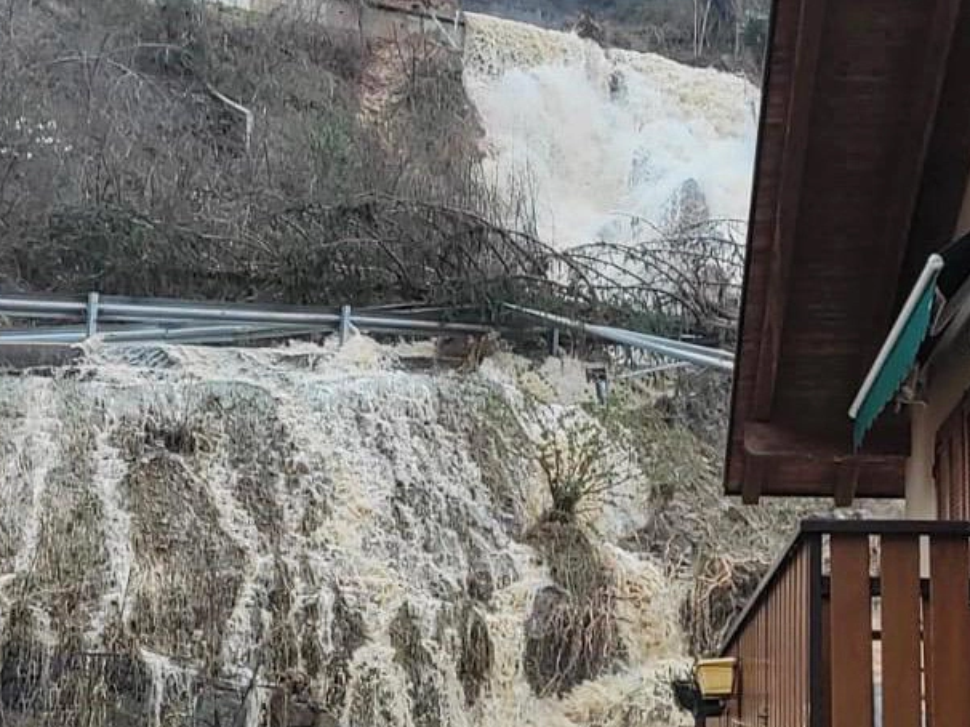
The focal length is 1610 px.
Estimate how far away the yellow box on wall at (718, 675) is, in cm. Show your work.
Edge pixels: (693, 677), (737, 677)
True size ≈ 24.4 cm
Size in pixels = 737 − 693 = 44 px
Distance from the camera = focal length × true size ÷ size in pixels = 1610 × 24.4 ÷ 44 = 892.8 cm
